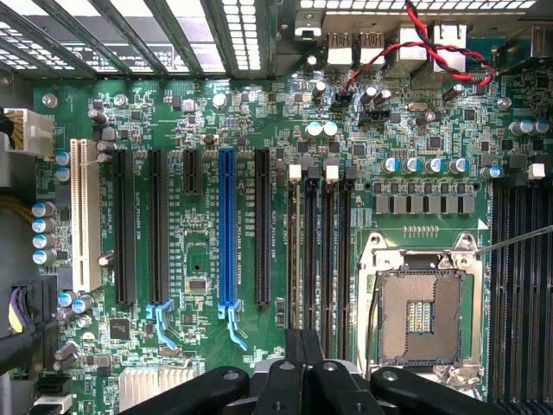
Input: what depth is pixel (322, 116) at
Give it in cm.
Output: 20.4 cm
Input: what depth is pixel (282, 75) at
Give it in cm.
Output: 20.4 cm
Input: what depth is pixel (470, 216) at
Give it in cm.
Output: 20.7 cm
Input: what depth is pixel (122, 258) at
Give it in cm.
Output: 20.1 cm
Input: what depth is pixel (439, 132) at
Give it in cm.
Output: 20.5 cm
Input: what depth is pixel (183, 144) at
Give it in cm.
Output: 20.4 cm
